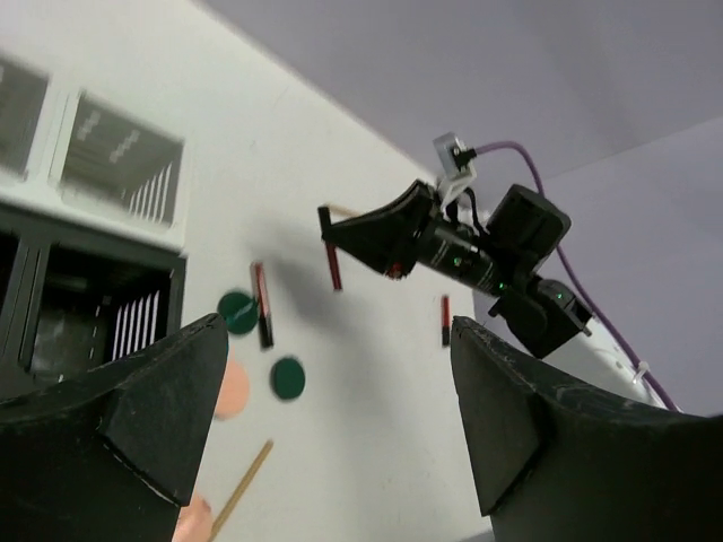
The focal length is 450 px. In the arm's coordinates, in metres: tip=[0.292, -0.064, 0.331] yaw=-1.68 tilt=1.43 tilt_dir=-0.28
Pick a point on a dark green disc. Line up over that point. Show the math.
Dark green disc: at (237, 305)
Going straight down, the gripper lands at: (31, 415)
Gap right in the image ≈ 0.160 m
Gap up in the image ≈ 0.138 m
Image right, in the arm's axes = (cos(yaw), sin(yaw)) = (cos(-1.68), sin(-1.68)) = (-0.109, -0.994)
Image up, in the arm's axes = (-sin(yaw), cos(yaw)) = (0.994, -0.109)
Move = gap right · image right + gap up · image up = 0.160 · (-0.109, -0.994) + 0.138 · (0.994, -0.109) = (0.120, -0.174) m
Goal = tip + move = (0.292, -0.064) + (0.120, -0.174) = (0.412, -0.238) m
Distance to move = √(0.120² + (-0.174)²) = 0.211 m
Lined up before the move (within 0.02 m)? 0.211 ≥ 0.02, so no
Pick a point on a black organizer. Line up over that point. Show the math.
Black organizer: at (88, 296)
Going straight down, the gripper lands at: (31, 415)
Gap right in the image ≈ 0.003 m
Gap up in the image ≈ 0.090 m
Image right, in the arm's axes = (cos(yaw), sin(yaw)) = (cos(-1.68), sin(-1.68)) = (-0.109, -0.994)
Image up, in the arm's axes = (-sin(yaw), cos(yaw)) = (0.994, -0.109)
Move = gap right · image right + gap up · image up = 0.003 · (-0.109, -0.994) + 0.090 · (0.994, -0.109) = (0.089, -0.013) m
Goal = tip + move = (0.292, -0.064) + (0.089, -0.013) = (0.381, -0.077) m
Distance to move = √(0.089² + (-0.013)²) = 0.090 m
Lined up before the move (within 0.02 m)? 0.090 ≥ 0.02, so no
